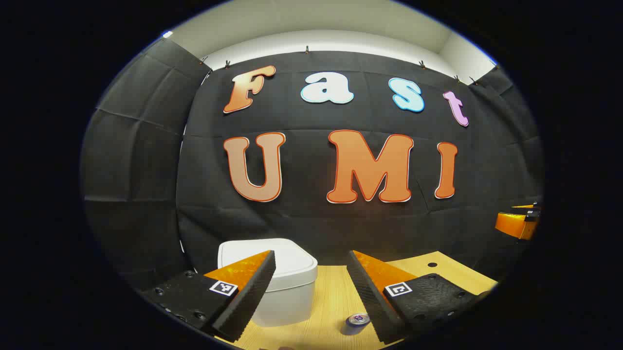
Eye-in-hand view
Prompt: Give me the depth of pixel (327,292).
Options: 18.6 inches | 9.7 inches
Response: 18.6 inches

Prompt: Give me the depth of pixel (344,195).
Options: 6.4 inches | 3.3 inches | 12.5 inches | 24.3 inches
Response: 24.3 inches

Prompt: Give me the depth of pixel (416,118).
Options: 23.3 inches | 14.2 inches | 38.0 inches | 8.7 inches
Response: 23.3 inches

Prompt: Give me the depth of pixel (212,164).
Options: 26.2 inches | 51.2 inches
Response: 26.2 inches

